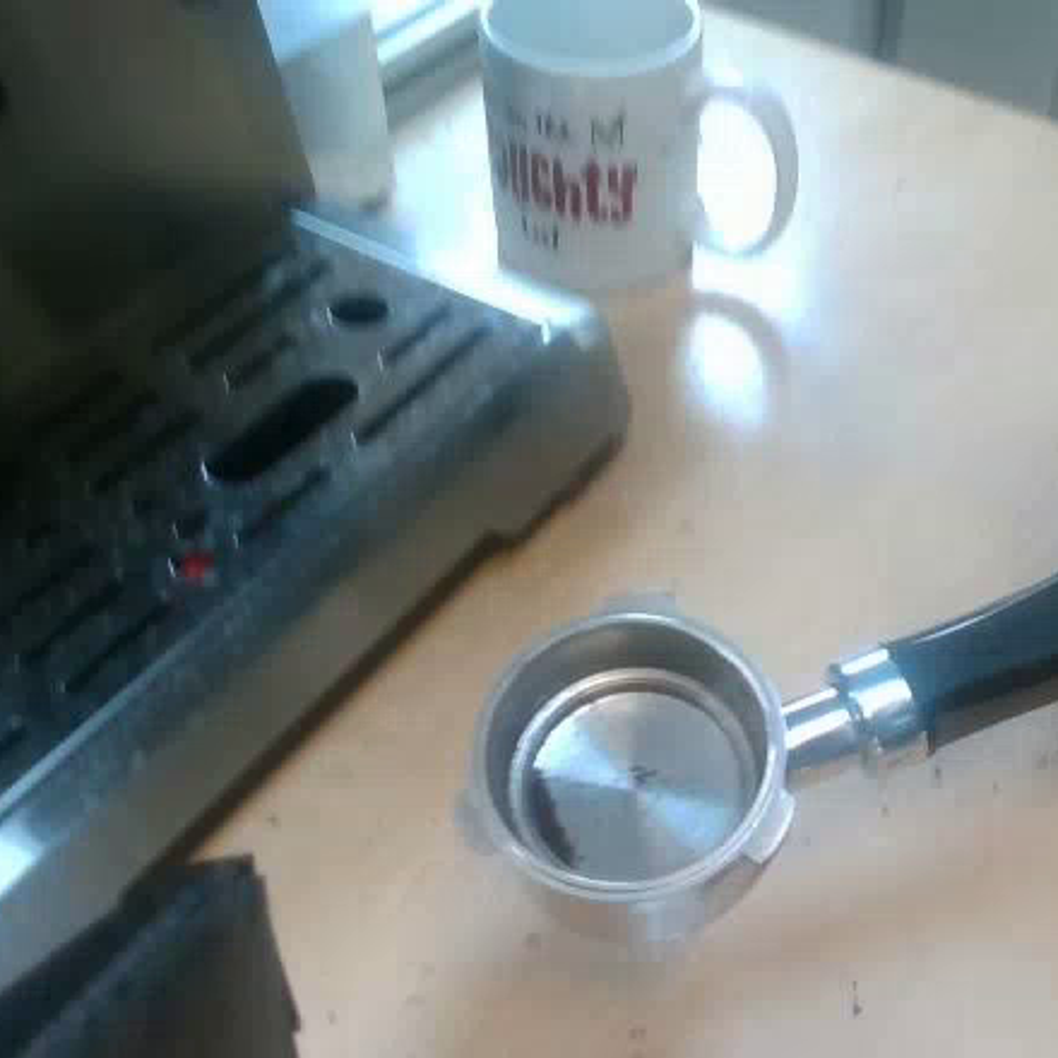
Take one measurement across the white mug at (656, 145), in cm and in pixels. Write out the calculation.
True size ~ 11.3 cm
Edges: (491, 145), (794, 145)
Size in the image = 794 - 491 = 303 px
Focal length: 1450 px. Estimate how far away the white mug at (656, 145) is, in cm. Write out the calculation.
Depth = focal length * true size / size in the image = 1450 * 11.3 / 303 = 54.1 cm
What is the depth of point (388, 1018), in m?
0.367
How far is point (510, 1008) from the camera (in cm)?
37.0
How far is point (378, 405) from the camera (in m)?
0.440
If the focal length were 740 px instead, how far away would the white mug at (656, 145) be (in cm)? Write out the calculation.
Depth = focal length * true size / size in the image = 740 * 11.3 / 303 = 27.6 cm
